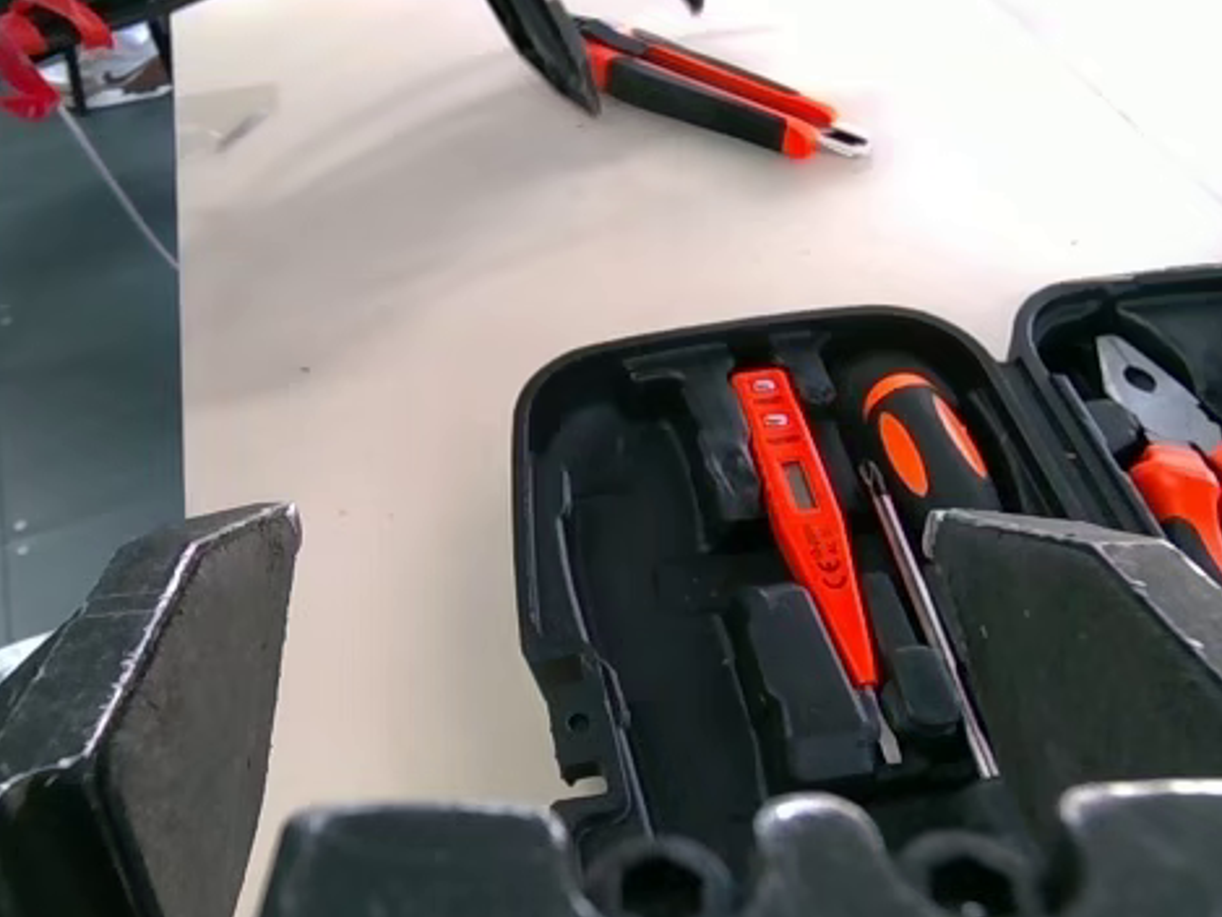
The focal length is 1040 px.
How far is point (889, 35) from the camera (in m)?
0.423
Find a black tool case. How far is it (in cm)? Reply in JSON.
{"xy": [673, 663], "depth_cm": 25.5}
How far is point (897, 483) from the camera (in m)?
0.270
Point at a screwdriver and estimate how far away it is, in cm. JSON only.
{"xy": [928, 459], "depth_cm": 26.8}
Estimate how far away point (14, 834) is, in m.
0.058
